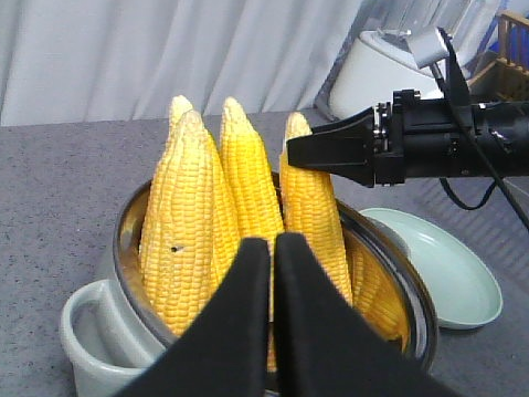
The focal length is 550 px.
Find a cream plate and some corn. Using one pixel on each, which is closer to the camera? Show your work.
Cream plate: pixel (465, 291), depth ≈ 69.1 cm
Corn: pixel (176, 269), depth ≈ 36.0 cm
Compare the depths: 36.0 < 69.1
Closer to the camera: corn
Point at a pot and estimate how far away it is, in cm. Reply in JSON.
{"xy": [114, 335], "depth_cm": 31.9}
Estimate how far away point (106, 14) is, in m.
0.667
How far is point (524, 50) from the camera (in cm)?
130.3
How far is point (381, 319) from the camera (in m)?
0.429
